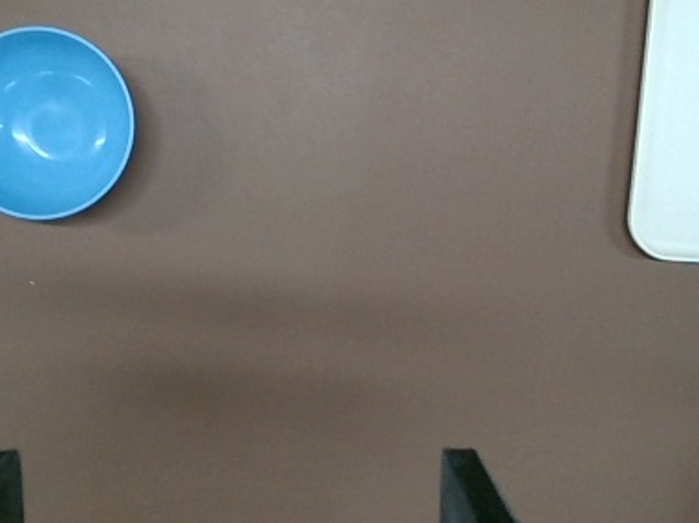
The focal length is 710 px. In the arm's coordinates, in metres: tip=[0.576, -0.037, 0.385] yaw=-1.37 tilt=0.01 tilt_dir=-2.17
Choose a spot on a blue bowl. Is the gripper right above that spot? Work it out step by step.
Blue bowl: pixel (39, 110)
Spot straight below the gripper: (262, 228)
Offset right in the picture ≈ -0.163 m
Offset up in the picture ≈ 0.094 m
Picture right, in the arm's axes = (cos(yaw), sin(yaw)) = (cos(-1.37), sin(-1.37)) = (0.199, -0.980)
Picture up, in the arm's axes = (-sin(yaw), cos(yaw)) = (0.980, 0.199)
Move = offset right × picture right + offset up × picture up = -0.163 × (0.199, -0.980) + 0.094 × (0.980, 0.199) = (0.060, 0.178) m
Target = tip + move = (0.576, -0.037) + (0.060, 0.178) = (0.636, 0.141) m
Length of the move = √(0.060² + 0.178²) = 0.188 m
Lined up (within 0.02 m)? 0.188 ≥ 0.02, so no
